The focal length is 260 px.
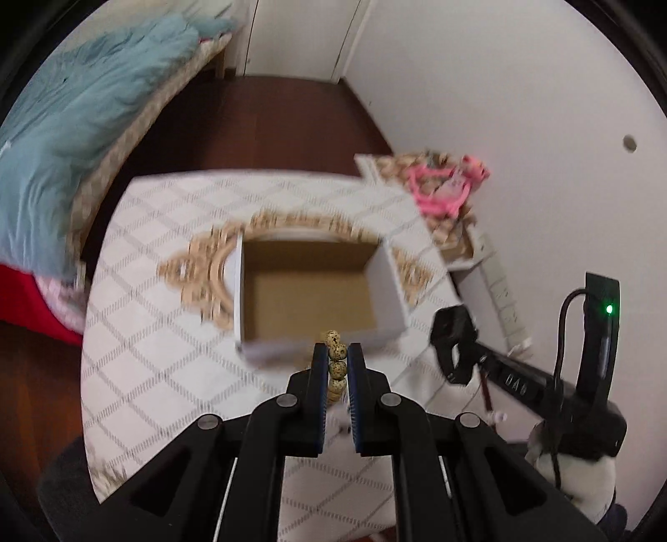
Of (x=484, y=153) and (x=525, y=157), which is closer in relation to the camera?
(x=525, y=157)

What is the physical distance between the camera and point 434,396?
0.312 metres

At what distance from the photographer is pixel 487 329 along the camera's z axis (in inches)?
30.38

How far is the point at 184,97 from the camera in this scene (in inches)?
47.81

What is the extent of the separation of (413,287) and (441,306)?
5.9 centimetres

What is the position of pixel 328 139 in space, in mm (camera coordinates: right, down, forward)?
(-41, -827, 1304)

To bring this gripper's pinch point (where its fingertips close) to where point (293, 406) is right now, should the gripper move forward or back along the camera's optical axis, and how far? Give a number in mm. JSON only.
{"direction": "back", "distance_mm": 57}

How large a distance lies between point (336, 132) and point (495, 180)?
40.59 inches

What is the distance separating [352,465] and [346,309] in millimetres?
202

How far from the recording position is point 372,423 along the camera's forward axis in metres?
0.069

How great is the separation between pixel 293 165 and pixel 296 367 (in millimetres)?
1064

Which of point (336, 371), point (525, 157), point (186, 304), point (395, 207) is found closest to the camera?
point (336, 371)

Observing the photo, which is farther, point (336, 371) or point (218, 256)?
point (218, 256)

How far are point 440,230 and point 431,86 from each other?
2.414 ft

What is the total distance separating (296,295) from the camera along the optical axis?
0.323 metres

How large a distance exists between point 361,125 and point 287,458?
1814 millimetres

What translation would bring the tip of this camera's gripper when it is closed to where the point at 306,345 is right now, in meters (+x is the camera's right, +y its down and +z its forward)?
(-0.028, 0.026, 0.111)

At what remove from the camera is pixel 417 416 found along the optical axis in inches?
2.61

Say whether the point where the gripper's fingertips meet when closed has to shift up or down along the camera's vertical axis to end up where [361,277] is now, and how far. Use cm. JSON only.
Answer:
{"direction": "up", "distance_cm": 4.3}

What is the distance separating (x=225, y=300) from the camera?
29.6 centimetres

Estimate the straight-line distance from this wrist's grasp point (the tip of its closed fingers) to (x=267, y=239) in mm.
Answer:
184

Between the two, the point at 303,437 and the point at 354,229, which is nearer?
the point at 303,437

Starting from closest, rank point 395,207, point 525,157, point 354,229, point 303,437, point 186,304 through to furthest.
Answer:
point 303,437 → point 186,304 → point 354,229 → point 395,207 → point 525,157

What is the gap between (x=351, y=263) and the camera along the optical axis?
351 millimetres

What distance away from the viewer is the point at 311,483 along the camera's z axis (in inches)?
8.76

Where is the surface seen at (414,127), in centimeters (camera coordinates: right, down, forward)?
(39.3, -76.8, 105.2)

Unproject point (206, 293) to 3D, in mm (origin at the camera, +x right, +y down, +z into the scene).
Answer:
(-162, 13, 293)
